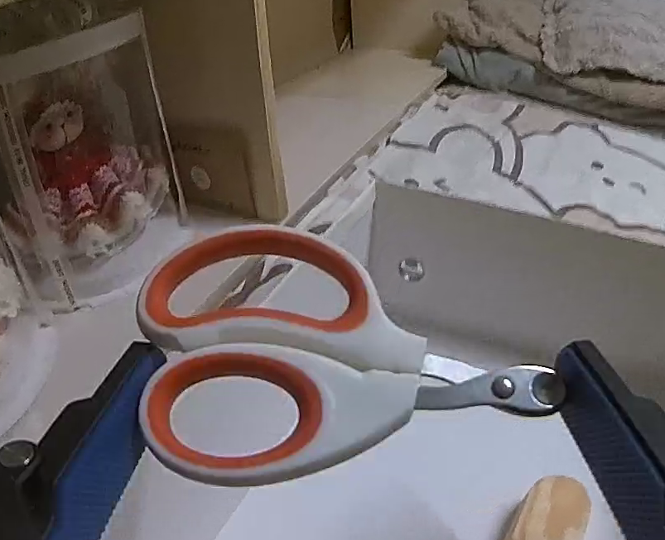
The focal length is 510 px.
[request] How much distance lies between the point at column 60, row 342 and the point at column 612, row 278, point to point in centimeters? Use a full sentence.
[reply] The distance from the point at column 60, row 342 to the point at column 612, row 278 is 40.7 cm.
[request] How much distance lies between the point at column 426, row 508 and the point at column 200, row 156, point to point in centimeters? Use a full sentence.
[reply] The distance from the point at column 426, row 508 to the point at column 200, row 156 is 35.5 cm.
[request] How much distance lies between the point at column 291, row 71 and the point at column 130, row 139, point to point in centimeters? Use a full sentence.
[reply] The distance from the point at column 291, row 71 to the point at column 130, row 139 is 52.5 cm.
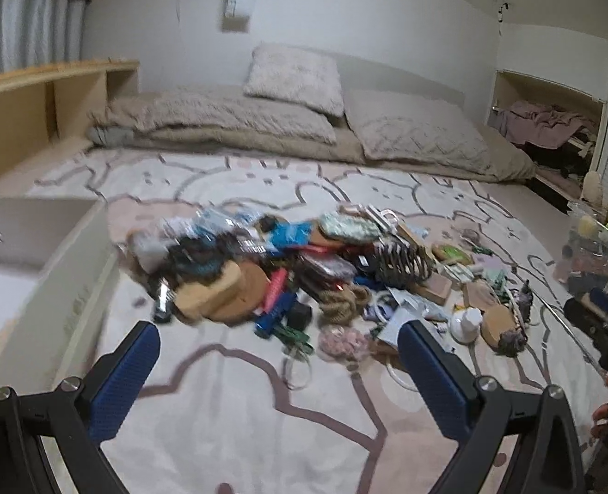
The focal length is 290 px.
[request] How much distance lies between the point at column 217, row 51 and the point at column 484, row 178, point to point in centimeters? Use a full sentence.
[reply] The distance from the point at column 217, row 51 to the point at column 484, row 178 is 129.7 cm.
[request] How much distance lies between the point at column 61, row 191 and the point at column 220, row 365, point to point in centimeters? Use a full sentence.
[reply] The distance from the point at column 61, row 191 to the point at column 220, row 365 is 56.1 cm.
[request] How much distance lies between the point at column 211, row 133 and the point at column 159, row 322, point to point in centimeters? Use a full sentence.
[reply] The distance from the point at column 211, row 133 to the point at column 159, row 322 is 68.0 cm.
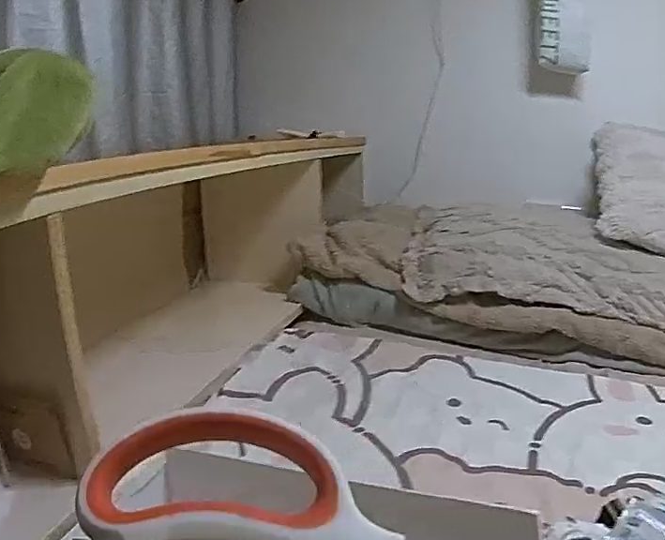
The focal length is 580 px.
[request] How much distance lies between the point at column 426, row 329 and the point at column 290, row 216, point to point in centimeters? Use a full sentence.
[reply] The distance from the point at column 426, row 329 to the point at column 290, row 216 is 34.5 cm.
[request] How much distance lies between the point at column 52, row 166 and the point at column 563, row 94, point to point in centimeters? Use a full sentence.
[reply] The distance from the point at column 52, row 166 to the point at column 563, row 94 is 114.3 cm.
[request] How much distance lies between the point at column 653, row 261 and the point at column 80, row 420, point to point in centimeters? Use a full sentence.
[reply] The distance from the point at column 653, row 261 to the point at column 80, row 420 is 97.1 cm.
